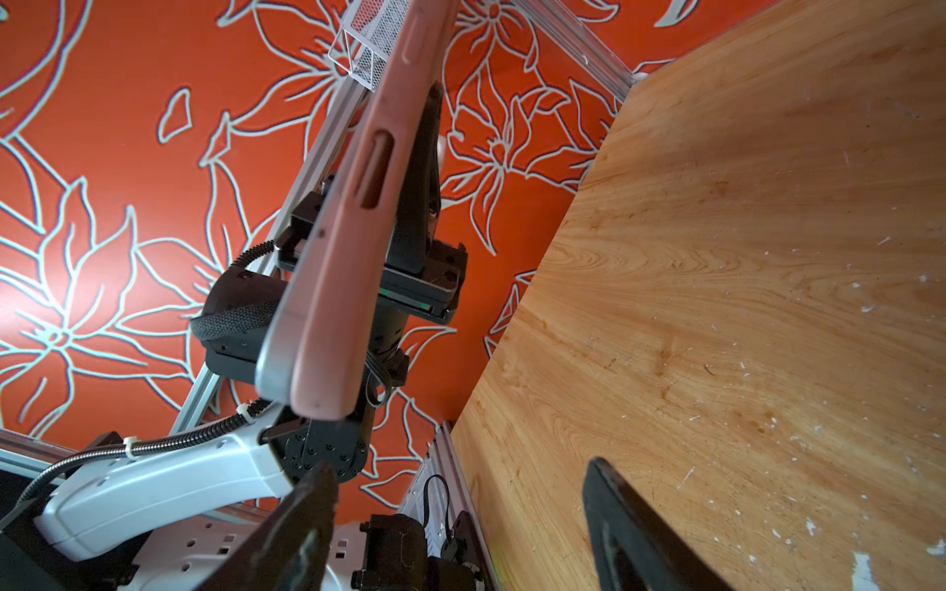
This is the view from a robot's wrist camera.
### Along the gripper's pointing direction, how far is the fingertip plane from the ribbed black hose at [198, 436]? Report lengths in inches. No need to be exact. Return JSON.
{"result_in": 5}

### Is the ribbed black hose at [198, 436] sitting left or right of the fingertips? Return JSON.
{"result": "left"}

